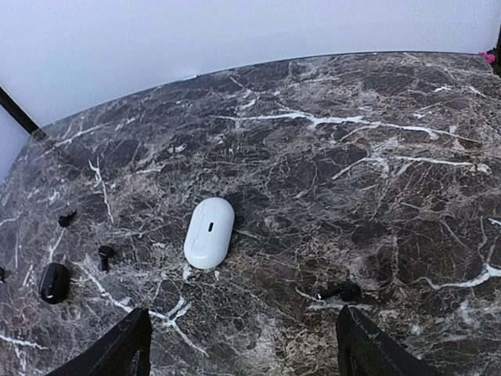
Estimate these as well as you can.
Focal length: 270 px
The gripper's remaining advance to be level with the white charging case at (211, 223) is 12.9 cm.
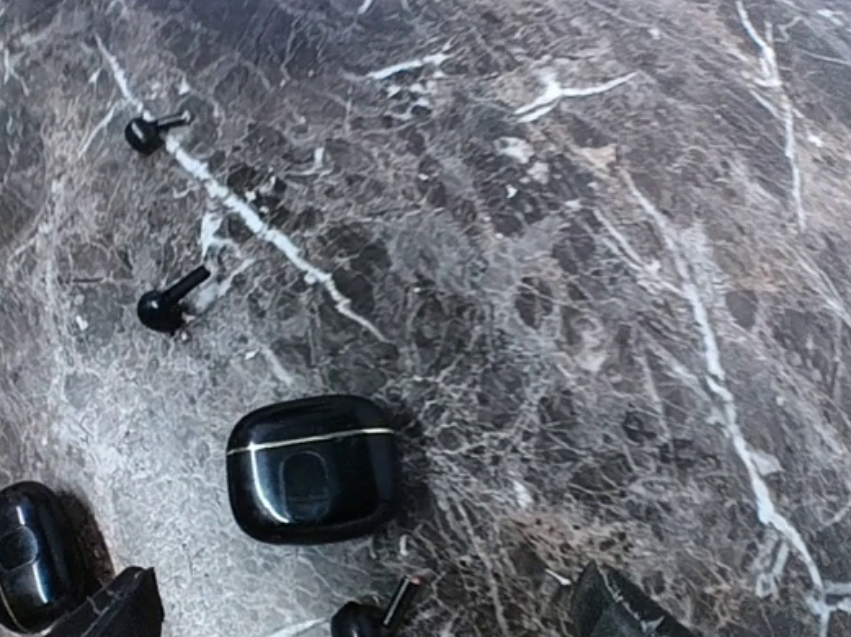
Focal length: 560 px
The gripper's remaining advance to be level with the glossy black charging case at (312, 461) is 6.1 cm.
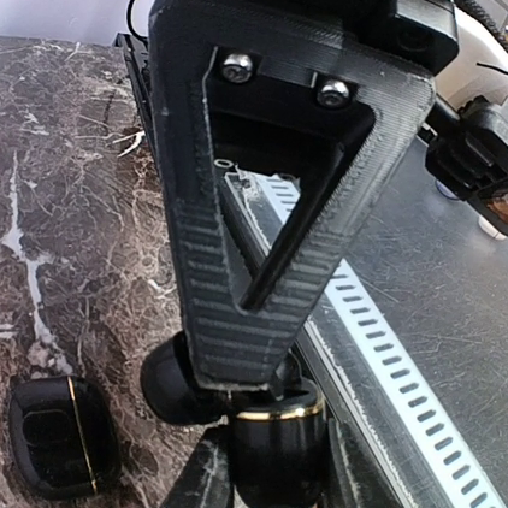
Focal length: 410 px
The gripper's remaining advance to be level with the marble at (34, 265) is 12.1 cm.
